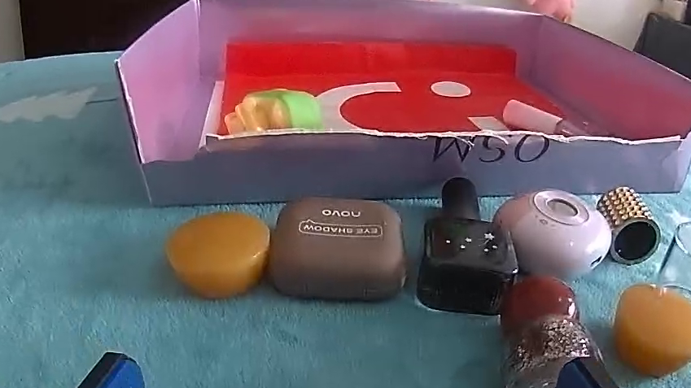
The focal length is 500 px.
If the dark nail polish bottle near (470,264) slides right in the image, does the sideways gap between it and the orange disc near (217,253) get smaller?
no
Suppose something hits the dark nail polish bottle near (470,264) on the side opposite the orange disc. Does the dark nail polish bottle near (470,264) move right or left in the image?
left
